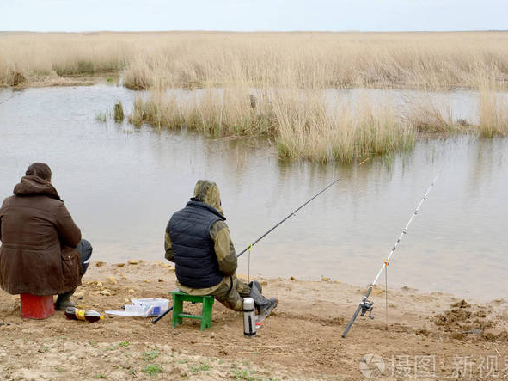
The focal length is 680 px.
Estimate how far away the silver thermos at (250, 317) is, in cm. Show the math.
Edges: (248, 296), (250, 336)
Actual size across the line of sight ~ 26.2 cm
Size in the image = sqrt((250 - 248)**2 + (336 - 296)**2) = 40 px
Depth = focal length * actual size / size in the image = 680 * 26.2 / 40 = 445.4 cm
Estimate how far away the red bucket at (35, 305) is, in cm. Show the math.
Edges: (20, 306), (54, 306)
Actual size across the line of sight ~ 23.1 cm
Size in the image = 54 - 20 = 34 px
Depth = focal length * actual size / size in the image = 680 * 23.1 / 34 = 462.0 cm
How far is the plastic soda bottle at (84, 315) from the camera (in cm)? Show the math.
Edges: (64, 313), (103, 317)
Actual size across the line of sight ~ 26.7 cm
Size in the image = sqrt((103 - 64)**2 + (317 - 313)**2) = 39 px
Depth = focal length * actual size / size in the image = 680 * 26.7 / 39 = 465.5 cm
